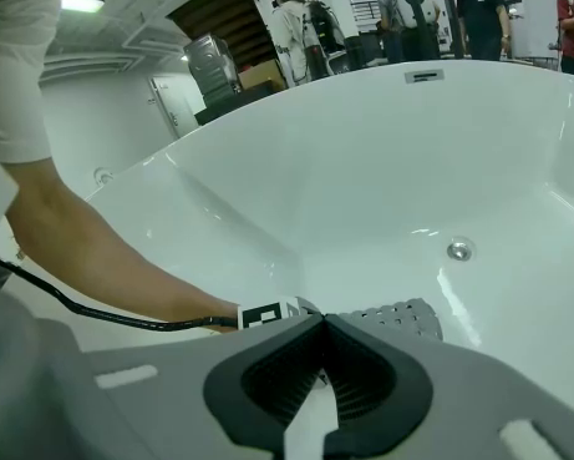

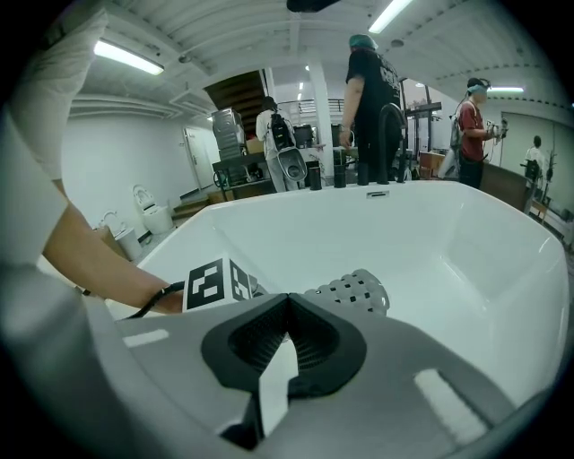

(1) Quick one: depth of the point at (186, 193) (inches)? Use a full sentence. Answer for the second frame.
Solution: The scene depth at the point at (186, 193) is 123.1 inches.
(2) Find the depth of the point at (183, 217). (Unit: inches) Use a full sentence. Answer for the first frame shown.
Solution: The camera is separated from the point at (183, 217) by 23.0 inches.
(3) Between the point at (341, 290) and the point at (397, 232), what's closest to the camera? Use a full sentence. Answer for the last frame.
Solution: For the point at (341, 290) versus the point at (397, 232), closer to the camera is the point at (341, 290).
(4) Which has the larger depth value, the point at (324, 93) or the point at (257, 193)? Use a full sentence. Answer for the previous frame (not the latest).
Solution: From the camera's viewpoint, the farther of the point at (324, 93) and the point at (257, 193) is the point at (257, 193).
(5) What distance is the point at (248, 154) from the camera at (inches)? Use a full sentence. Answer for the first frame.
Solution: The point at (248, 154) sits 18.0 inches from the camera.
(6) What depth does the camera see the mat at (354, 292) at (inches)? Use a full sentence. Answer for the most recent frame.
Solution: The z-distance from the camera to the mat at (354, 292) is 8.3 inches.
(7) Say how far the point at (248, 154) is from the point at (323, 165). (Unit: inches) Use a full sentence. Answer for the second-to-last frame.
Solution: The distance of the point at (248, 154) from the point at (323, 165) is about 7.5 inches.
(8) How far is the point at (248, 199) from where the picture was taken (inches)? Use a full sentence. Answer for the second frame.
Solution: From the lens, the point at (248, 199) is about 20.6 inches away.
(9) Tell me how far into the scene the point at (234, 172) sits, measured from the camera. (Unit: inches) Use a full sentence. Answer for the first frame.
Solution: The camera is separated from the point at (234, 172) by 19.2 inches.
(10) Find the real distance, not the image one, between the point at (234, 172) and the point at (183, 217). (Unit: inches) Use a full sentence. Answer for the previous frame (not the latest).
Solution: Going straight from the point at (234, 172) to the point at (183, 217) covers 9.4 inches.
